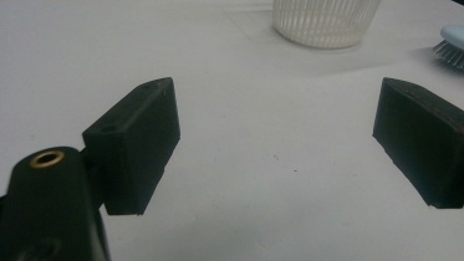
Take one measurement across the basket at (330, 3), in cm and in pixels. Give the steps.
Real span ≈ 12.4 cm
Edge pixels: (273, 5), (378, 5)
Span in the image = 378 - 273 = 105 px
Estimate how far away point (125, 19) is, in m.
0.317
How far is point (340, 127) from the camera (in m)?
0.224
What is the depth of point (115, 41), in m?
0.276
